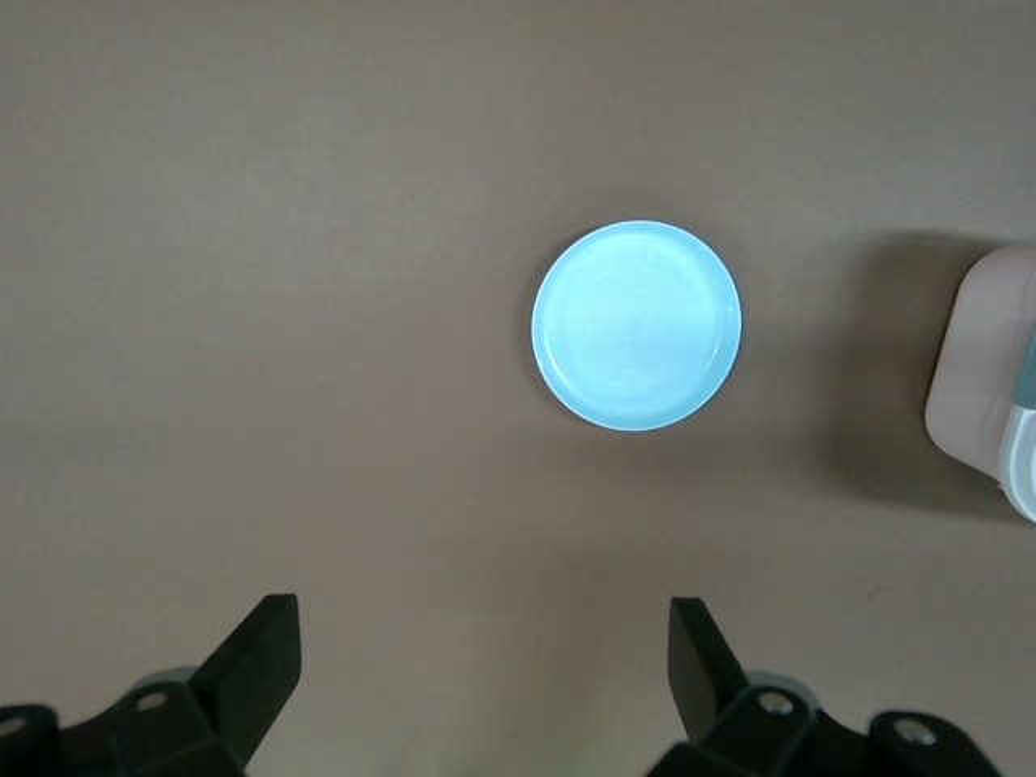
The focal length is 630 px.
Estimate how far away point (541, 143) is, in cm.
54.3
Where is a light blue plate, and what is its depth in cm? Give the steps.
Pixel: (638, 308)
Opposite edges: (636, 220), (636, 429)
Apparent span = 429 - 220 = 209 px
Real span ≈ 18.6 cm
Depth = focal length × real span / apparent span = 630 × 18.6 / 209 = 56.1 cm
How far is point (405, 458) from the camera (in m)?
0.594
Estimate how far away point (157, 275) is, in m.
0.558
